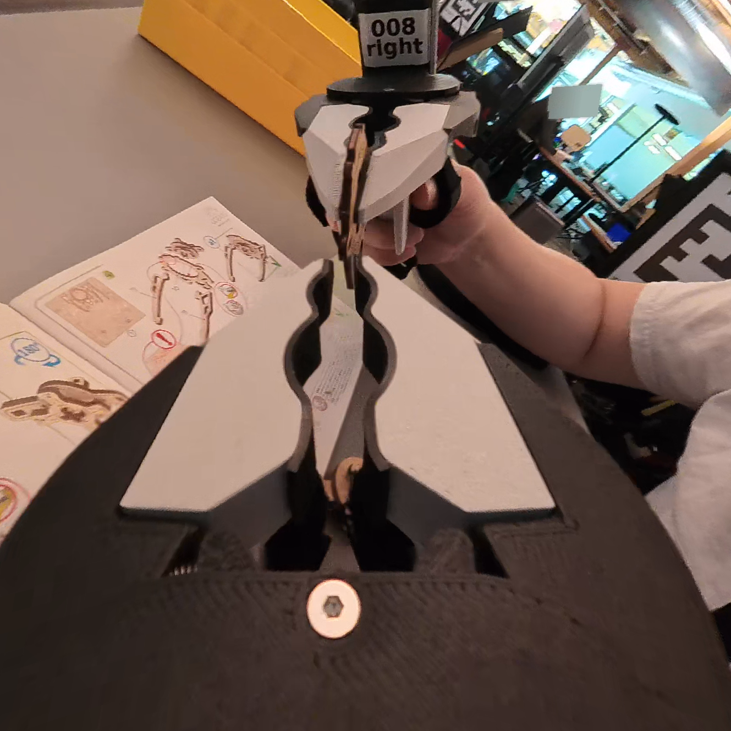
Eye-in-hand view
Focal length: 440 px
the spot at (x=375, y=161) camera depth	15 centimeters
closest between the spot at (x=693, y=393) and the spot at (x=517, y=417)	the spot at (x=517, y=417)
the spot at (x=373, y=101) z-depth	21 centimeters
proximity winner the spot at (x=578, y=184) vs the spot at (x=720, y=583)	the spot at (x=720, y=583)
estimated depth of the spot at (x=175, y=487)	7 centimeters
